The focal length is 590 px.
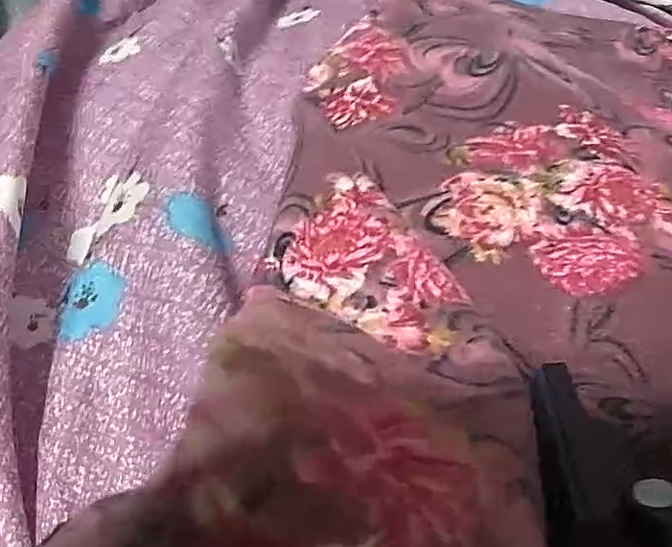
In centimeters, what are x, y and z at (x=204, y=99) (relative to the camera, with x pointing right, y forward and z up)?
(-4.7, 19.5, 5.9)

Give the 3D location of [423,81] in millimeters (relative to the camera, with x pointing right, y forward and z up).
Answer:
(25, 170, 58)

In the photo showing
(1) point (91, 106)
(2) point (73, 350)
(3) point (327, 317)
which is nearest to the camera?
(3) point (327, 317)

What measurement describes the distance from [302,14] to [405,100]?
0.473 feet

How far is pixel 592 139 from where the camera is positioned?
143mm

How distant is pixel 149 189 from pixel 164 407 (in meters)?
0.061

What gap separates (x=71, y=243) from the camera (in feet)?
0.603

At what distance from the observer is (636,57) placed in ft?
0.664

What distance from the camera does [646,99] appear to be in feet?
0.580

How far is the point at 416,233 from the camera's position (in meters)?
0.129

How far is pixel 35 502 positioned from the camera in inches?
4.60

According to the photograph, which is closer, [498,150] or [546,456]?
[546,456]

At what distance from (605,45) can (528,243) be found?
0.130 metres

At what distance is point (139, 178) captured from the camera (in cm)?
16.2

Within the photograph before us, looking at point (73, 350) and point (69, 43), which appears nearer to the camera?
point (73, 350)

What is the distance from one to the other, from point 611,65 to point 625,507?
176 millimetres

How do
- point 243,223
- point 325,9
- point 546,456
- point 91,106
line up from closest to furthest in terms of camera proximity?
1. point 546,456
2. point 243,223
3. point 91,106
4. point 325,9

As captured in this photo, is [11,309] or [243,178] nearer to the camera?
[11,309]

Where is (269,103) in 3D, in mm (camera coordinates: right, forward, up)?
(-26, 216, 63)

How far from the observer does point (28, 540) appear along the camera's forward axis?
0.109 m

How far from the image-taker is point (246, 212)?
6.65 inches

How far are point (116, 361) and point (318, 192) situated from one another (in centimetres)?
6.4

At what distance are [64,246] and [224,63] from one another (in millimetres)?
92
